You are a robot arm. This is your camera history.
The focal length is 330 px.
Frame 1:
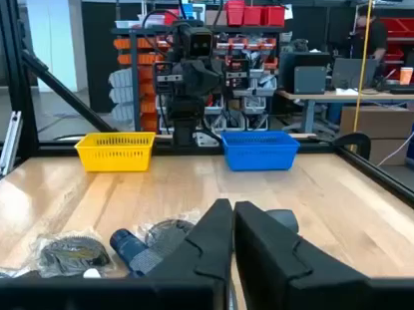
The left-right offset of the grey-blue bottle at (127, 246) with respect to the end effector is 92mm left.
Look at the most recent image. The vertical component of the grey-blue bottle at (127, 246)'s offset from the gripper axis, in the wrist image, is 173mm down.
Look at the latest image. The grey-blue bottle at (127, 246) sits 379mm from the camera.
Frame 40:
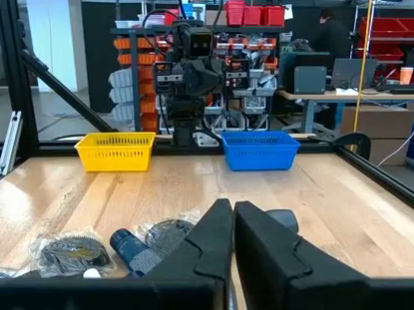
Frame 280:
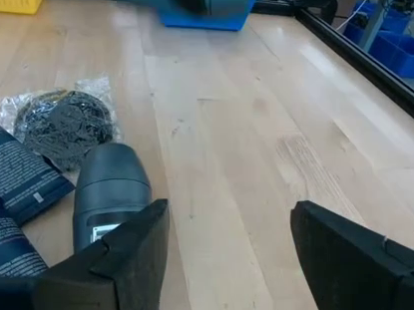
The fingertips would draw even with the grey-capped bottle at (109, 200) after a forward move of 57mm.
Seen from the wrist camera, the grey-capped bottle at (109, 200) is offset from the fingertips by 57mm left.
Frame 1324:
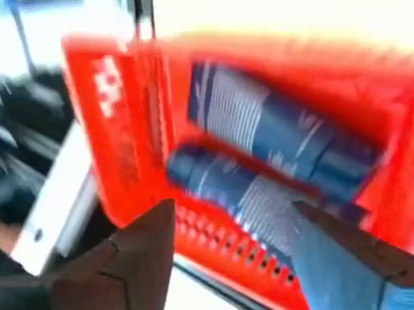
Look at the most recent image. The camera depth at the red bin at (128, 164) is 174mm.
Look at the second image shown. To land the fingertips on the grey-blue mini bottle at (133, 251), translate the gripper 83mm left, 174mm down and 214mm forward.
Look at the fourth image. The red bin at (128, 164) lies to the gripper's left.
